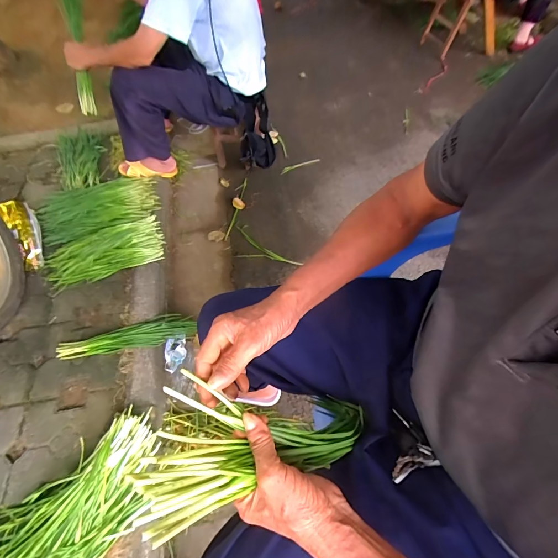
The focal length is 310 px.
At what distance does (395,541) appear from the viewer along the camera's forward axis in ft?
1.14

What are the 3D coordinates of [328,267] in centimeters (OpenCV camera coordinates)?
(6.3, -1.5, 39.9)

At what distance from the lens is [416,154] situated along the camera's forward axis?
1.43m

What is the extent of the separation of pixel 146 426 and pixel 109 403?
0.15 meters

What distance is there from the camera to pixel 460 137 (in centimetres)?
30.1

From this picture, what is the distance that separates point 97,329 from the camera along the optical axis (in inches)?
39.01

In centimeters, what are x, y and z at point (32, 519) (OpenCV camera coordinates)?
(-56.3, 54.9, 71.0)

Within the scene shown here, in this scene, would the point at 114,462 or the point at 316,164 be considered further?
the point at 316,164

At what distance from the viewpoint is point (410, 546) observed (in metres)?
0.34

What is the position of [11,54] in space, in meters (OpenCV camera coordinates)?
(-1.484, -1.242, 1.724)

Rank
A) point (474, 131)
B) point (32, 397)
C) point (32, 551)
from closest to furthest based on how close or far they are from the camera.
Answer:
1. point (474, 131)
2. point (32, 551)
3. point (32, 397)

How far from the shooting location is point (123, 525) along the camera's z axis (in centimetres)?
69.8

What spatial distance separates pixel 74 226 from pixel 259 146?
2.517ft

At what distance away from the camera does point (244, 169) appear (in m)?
1.43

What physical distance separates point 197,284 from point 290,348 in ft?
2.42

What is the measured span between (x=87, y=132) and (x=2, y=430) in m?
1.27

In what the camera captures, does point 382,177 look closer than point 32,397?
No

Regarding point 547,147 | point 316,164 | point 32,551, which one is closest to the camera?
point 547,147

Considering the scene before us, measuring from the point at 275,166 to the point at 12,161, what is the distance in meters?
1.19

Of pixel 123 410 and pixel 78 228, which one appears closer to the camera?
pixel 123 410

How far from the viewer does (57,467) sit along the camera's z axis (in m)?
0.79

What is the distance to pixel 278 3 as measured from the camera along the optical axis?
2.23 meters

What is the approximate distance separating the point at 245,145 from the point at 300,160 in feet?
1.34
